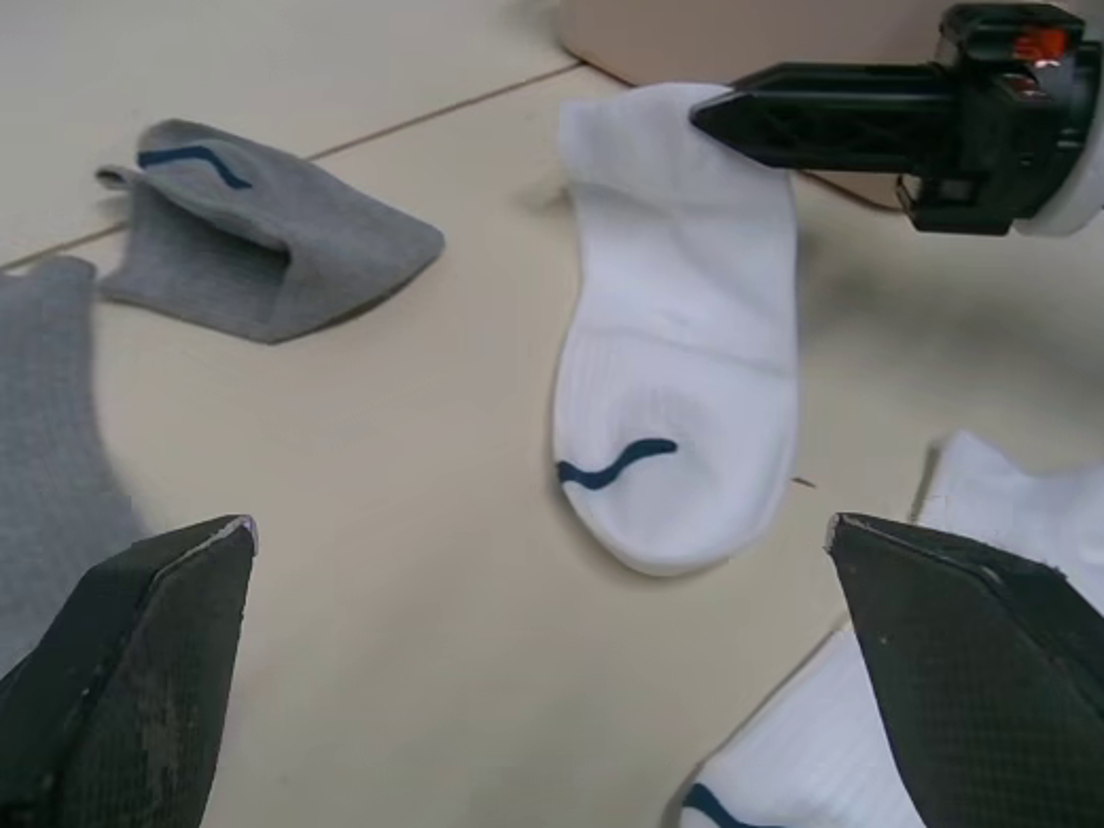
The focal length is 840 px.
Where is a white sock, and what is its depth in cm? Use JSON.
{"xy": [674, 392], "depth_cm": 28.5}
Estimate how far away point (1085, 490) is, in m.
0.28
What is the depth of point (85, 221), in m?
0.31
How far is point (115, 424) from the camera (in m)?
0.24
